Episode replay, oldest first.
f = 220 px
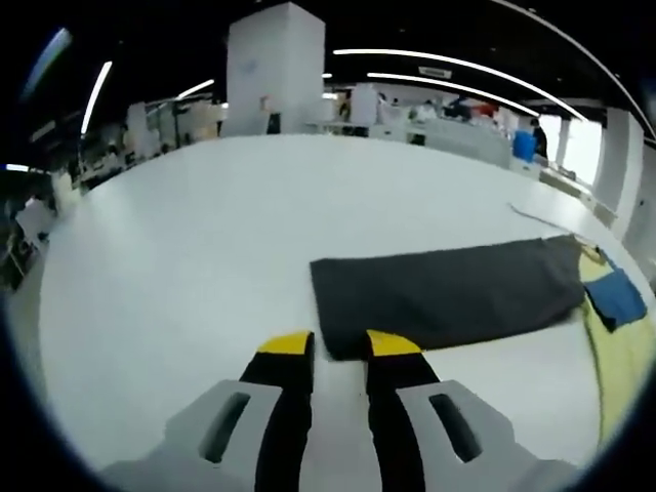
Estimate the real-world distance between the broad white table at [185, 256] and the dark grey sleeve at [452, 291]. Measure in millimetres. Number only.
272

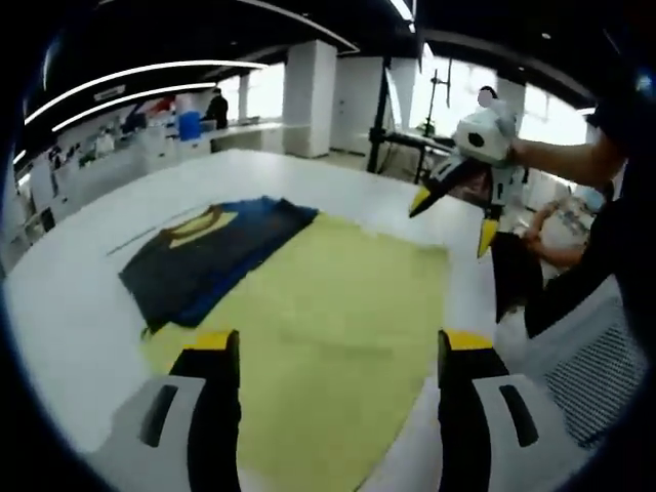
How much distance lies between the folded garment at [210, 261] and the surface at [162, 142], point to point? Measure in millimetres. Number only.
2275

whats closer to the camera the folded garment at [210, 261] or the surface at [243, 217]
folded garment at [210, 261]

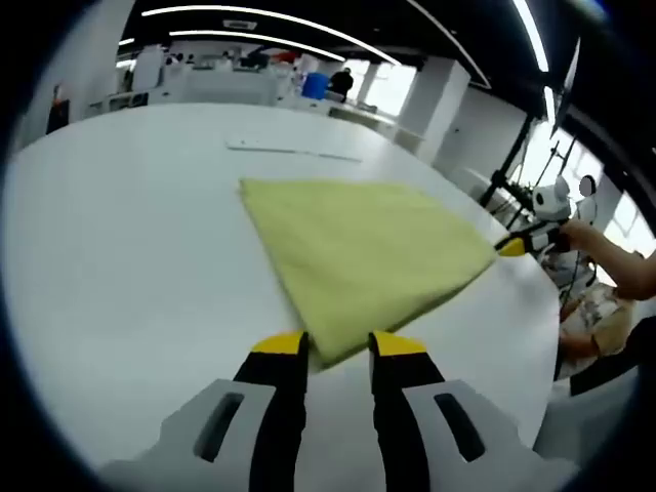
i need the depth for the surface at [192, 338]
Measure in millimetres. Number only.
101

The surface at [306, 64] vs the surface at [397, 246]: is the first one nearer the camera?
no

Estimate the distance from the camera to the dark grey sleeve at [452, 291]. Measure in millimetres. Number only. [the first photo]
166

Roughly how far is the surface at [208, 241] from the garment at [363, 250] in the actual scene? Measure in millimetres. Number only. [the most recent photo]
147

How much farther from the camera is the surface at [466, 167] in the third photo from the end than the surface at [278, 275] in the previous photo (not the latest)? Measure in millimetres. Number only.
351

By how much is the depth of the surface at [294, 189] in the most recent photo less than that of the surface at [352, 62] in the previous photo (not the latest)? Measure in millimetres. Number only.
3437

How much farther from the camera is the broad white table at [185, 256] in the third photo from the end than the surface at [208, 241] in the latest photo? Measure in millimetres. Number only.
36

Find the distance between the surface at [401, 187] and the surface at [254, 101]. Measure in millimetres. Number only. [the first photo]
2674

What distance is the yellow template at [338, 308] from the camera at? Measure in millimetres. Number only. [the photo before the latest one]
226

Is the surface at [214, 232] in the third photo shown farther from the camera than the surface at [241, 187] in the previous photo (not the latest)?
no

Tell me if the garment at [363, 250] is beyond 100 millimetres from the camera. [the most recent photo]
yes

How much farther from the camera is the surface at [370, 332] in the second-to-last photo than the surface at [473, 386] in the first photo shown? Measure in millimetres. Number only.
107

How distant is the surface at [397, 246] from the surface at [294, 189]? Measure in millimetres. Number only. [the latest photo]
146

